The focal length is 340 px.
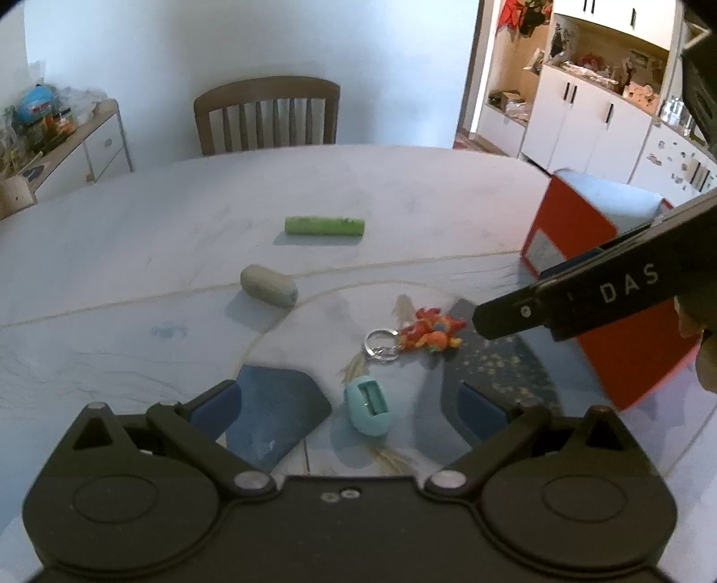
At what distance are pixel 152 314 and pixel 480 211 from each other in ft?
1.28

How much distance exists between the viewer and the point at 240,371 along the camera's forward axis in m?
0.23

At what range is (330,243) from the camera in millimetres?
327

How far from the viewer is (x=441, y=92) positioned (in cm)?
107.4

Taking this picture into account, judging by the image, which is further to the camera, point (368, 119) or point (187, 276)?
point (368, 119)

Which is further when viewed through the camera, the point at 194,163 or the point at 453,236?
the point at 194,163

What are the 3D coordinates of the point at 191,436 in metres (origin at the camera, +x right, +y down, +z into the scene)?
(-0.042, 0.034, 0.074)

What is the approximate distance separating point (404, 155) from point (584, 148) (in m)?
1.99

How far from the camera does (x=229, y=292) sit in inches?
10.81

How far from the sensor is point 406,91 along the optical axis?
1.05 m

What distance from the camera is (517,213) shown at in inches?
15.97

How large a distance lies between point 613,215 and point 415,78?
3.297 ft

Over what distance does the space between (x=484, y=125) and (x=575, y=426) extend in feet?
10.50

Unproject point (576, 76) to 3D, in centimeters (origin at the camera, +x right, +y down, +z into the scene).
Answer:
(149.7, -153.1, 144.4)

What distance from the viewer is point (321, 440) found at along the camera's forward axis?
19.7cm

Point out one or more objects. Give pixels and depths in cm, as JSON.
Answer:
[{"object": "red dragon keychain", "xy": [429, 333], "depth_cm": 24.6}, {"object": "beige roll", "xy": [268, 285], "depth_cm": 25.7}, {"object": "green cylinder", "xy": [324, 226], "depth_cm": 32.6}, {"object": "wooden chair", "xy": [267, 90], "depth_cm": 83.9}, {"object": "teal egg-shaped toy", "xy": [369, 406], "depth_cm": 19.7}, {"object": "red box", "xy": [618, 353], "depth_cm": 21.3}]

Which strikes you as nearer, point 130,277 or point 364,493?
point 364,493

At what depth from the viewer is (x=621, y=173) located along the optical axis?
1394 mm
